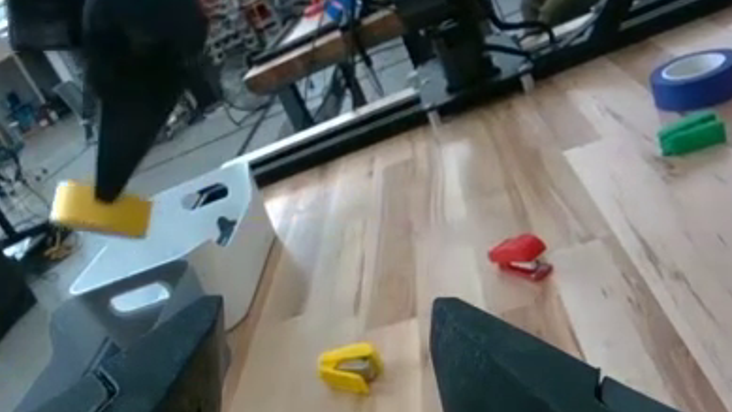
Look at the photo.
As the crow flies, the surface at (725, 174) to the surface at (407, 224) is twenty-three centimetres.
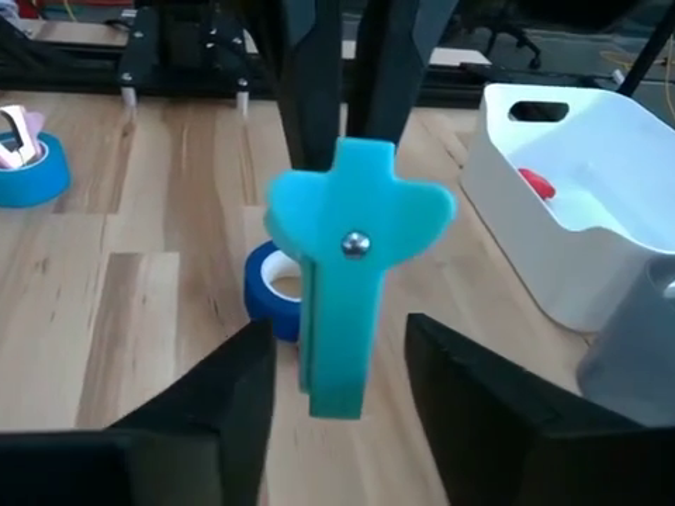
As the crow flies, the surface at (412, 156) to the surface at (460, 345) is thirty-six centimetres.
